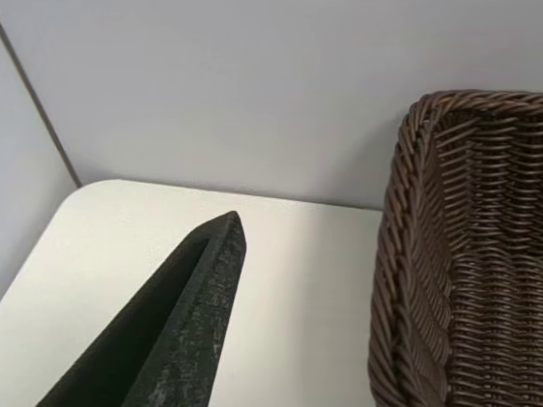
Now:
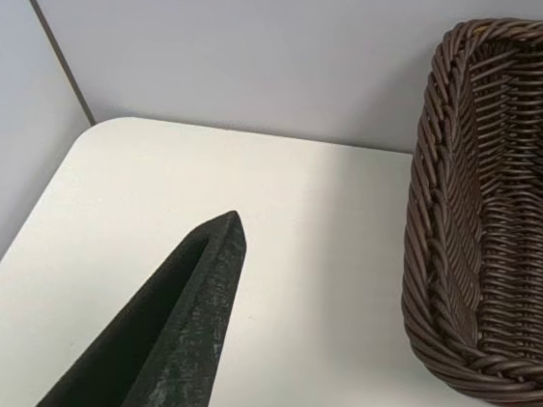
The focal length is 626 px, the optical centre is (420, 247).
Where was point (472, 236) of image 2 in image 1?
[441, 293]
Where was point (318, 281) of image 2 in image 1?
[295, 338]
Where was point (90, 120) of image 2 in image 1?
[76, 182]
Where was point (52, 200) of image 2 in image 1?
[38, 262]
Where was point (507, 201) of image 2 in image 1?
[475, 257]
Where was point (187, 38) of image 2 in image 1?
[170, 107]
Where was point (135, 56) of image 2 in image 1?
[120, 124]
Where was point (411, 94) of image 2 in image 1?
[382, 156]
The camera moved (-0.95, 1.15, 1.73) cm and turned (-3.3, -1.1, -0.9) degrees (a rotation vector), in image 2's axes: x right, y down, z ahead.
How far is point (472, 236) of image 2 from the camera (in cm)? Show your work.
In image 1: (441, 293)
Lens distortion: small
Without the rotation = (441, 293) rotated by (3.3, 1.1, 0.9) degrees = (453, 257)
Disparity in y = 257 − 236 = 21 px
Pixels from centre = 257 − 247 = 10 px
Depth = (focal length × move down − pixels from centre × move ahead) / disparity = (626 × 1.15 − 10 × 1.73) / 21 = (719.9 − 17.3) / 21 = 702.6 / 21 = 33.5 cm
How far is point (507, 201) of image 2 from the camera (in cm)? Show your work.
In image 1: (475, 257)
Lens distortion: small
Without the rotation = (475, 257) rotated by (3.3, 1.1, 0.9) degrees = (487, 222)
Disparity in y = 222 − 201 = 21 px
Pixels from centre = 222 − 247 = -25 px
Depth = (focal length × move down − pixels from centre × move ahead) / disparity = (626 × 1.15 − (-25) × 1.73) / 21 = (719.9 − (-43.25)) / 21 = 763.15 / 21 = 36.3 cm
